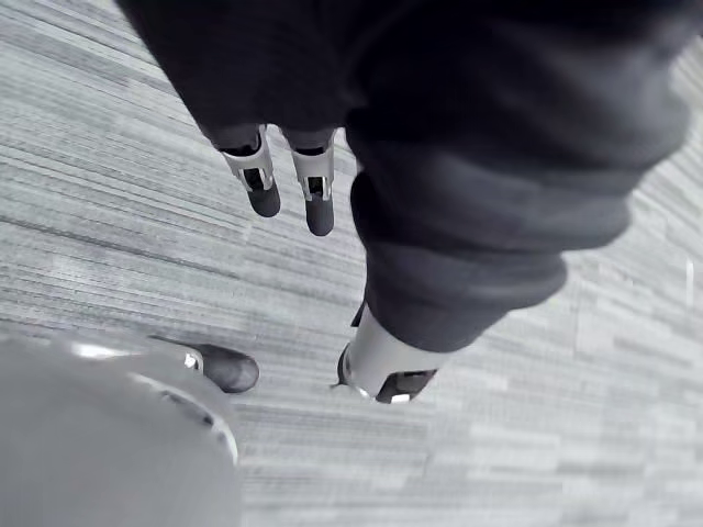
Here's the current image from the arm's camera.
Q1. How much distance separates the camera from pixel x=152, y=305 (cm)? Answer in JSON.
A1. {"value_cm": 52.6}

Q2. Identify whichever of pixel x=31, y=102 and pixel x=582, y=378 lies farther from the camera. Answer in JSON.
A2. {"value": "pixel x=582, y=378"}

Q3. Work out how far pixel x=47, y=448 is from the camera's viewpoint. (in cm) Answer in JSON.
A3. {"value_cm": 17.1}

Q4. Am I right that pixel x=112, y=230 is closer to the camera than pixel x=374, y=327, or not? Answer in JSON.
A4. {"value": false}

Q5. How far from the camera would you say pixel x=269, y=509 is (cm)? Answer in JSON.
A5. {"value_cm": 59.5}

Q6. Determine the distance from pixel x=269, y=509 to pixel x=47, y=448. (in cm) Answer in JSON.
A6. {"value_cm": 53.6}

Q7. what's the real distance pixel x=112, y=230 to pixel x=31, y=102
(in cm) Answer in JSON.
A7. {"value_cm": 20.8}

